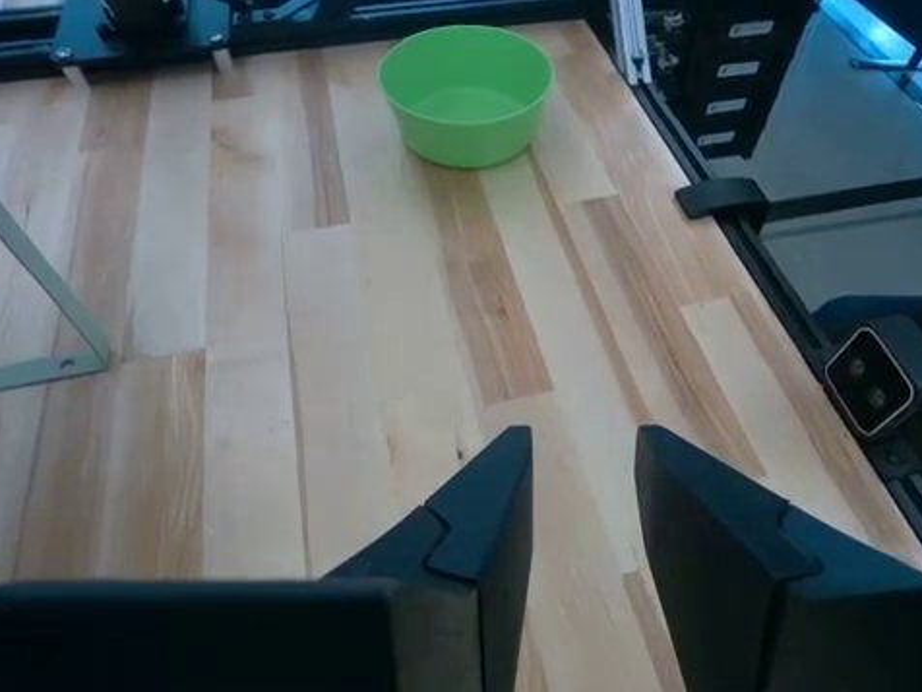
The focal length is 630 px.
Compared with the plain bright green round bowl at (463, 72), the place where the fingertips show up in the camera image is lower.
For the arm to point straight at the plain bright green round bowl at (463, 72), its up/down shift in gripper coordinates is 0.091 m up.
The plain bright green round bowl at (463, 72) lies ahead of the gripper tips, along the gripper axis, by 0.418 m.
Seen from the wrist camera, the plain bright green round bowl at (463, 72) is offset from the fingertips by 0.062 m to the left.
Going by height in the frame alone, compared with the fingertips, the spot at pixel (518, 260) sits higher.
